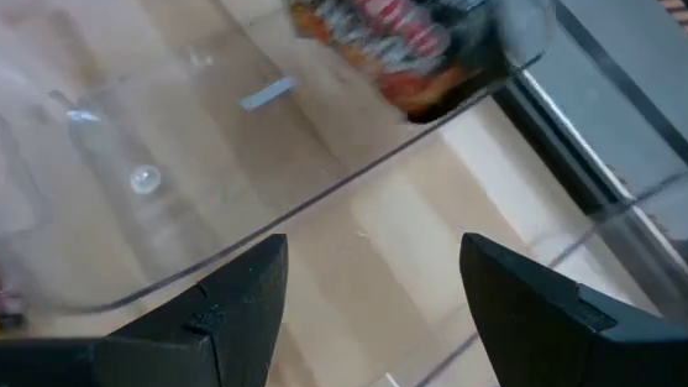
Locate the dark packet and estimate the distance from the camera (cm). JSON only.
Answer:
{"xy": [404, 22], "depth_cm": 17.3}

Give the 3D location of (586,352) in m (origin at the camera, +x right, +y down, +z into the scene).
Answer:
(0.037, 0.024, 0.061)

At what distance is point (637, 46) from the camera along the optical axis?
1.069 ft

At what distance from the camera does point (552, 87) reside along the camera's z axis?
11.83 inches

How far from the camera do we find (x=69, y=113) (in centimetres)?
25.9

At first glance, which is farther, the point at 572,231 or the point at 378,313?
the point at 572,231

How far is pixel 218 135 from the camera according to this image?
26.8cm

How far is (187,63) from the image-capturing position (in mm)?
280

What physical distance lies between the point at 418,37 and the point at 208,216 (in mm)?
162

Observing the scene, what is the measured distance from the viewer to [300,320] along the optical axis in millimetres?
240

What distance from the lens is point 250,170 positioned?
10.38 inches

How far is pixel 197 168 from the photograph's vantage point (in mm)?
259

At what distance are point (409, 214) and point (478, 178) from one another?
5.7 cm

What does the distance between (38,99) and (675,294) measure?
437mm

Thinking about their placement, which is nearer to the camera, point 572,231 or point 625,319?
point 625,319

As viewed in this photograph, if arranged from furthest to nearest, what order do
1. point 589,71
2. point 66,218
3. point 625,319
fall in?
point 589,71 → point 66,218 → point 625,319

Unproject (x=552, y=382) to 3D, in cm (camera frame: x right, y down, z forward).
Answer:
(3.6, 3.3, 6.9)

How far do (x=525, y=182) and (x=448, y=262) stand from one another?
83 mm
